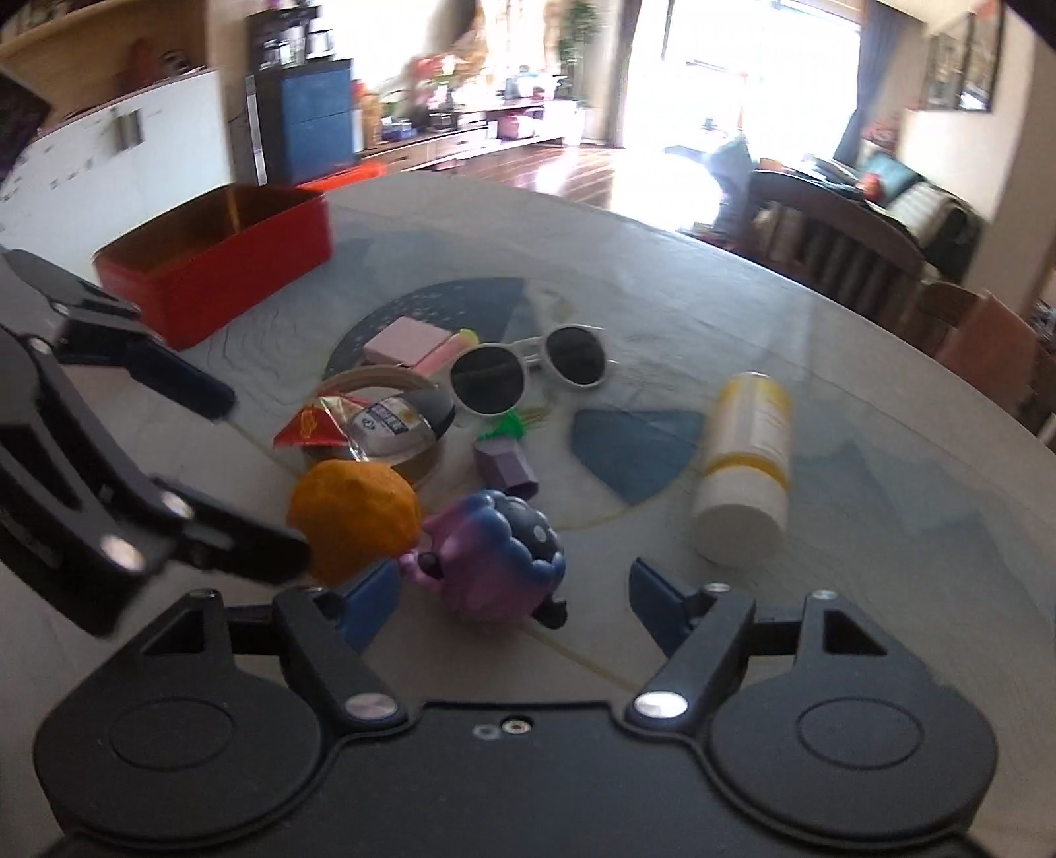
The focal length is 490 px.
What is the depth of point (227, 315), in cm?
32.5
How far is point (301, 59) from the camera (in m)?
1.61
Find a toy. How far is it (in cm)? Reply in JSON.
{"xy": [493, 561], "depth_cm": 16.6}
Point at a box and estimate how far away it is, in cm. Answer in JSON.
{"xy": [196, 266], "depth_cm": 27.7}
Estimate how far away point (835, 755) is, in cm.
4.1
